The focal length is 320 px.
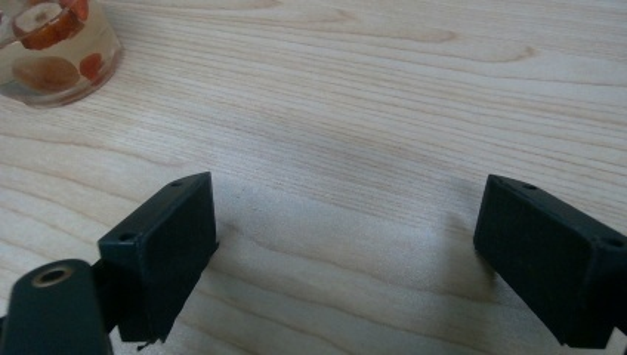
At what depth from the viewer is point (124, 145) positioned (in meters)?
0.12

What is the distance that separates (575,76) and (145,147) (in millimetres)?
175

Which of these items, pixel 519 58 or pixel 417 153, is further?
pixel 519 58

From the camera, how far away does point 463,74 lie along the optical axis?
13.4 centimetres

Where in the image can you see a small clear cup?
(56,51)

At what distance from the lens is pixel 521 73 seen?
13.4 centimetres

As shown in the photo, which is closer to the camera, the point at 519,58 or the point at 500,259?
the point at 500,259

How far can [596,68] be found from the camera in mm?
135

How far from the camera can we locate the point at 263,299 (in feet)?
0.31

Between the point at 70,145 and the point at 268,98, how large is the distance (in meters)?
0.08

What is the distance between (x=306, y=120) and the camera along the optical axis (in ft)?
0.41

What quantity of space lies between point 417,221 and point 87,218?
0.359 ft

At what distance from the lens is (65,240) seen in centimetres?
10.3

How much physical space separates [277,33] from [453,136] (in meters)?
0.09

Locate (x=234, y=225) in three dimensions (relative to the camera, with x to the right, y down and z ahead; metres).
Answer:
(-0.026, 0.016, 0.105)

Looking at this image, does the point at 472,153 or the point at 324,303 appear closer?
the point at 324,303

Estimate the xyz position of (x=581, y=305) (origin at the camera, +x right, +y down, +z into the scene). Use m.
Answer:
(0.051, 0.024, 0.060)

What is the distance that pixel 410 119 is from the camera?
12.4 centimetres
